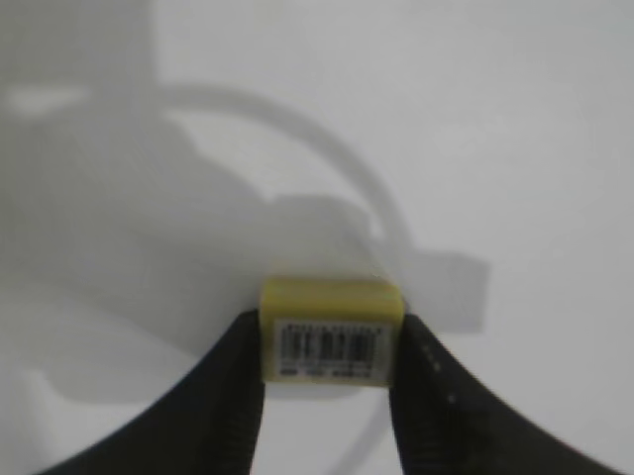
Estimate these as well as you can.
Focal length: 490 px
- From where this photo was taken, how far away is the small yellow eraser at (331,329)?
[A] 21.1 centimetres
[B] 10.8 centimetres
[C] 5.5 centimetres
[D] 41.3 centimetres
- B
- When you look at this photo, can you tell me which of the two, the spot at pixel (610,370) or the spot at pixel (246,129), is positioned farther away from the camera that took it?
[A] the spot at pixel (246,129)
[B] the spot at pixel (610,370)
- B
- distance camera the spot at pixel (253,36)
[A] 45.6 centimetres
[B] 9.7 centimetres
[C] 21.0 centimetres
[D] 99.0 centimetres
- B
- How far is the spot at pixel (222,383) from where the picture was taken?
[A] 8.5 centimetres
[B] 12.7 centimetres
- A
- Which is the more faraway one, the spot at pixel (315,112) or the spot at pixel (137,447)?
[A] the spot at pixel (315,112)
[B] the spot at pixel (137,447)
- A
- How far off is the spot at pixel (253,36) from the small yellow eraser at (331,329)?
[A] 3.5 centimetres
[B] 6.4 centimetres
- B
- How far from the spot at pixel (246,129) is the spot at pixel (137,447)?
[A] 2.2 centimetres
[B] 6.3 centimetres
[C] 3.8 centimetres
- B
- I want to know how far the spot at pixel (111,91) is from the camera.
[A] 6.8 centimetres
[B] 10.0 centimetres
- B
